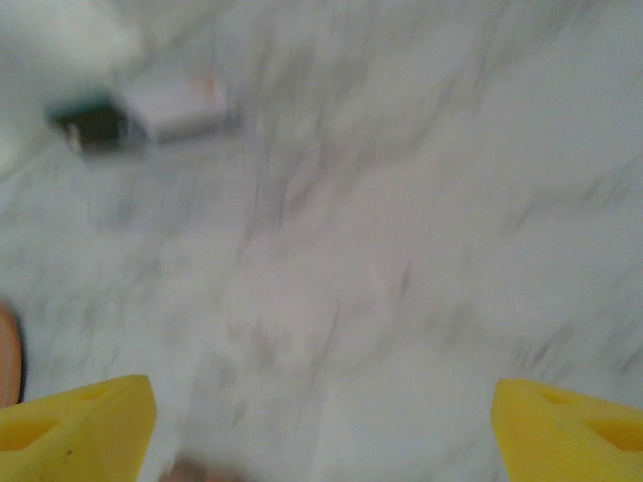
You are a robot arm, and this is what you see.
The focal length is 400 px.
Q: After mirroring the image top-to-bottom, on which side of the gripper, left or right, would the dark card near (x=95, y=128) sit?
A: Left.
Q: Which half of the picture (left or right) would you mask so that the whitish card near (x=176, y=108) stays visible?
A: Right.
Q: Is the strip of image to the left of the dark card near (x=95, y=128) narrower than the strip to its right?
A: Yes.
